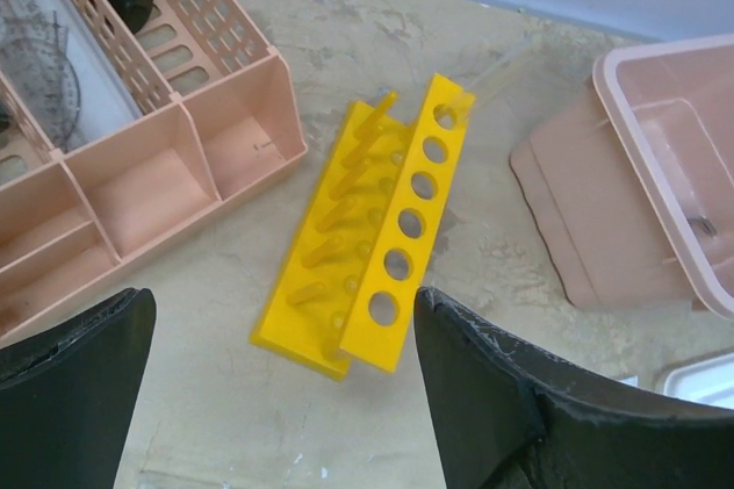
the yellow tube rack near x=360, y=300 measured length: 242 mm.
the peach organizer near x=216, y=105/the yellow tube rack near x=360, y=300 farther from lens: The peach organizer.
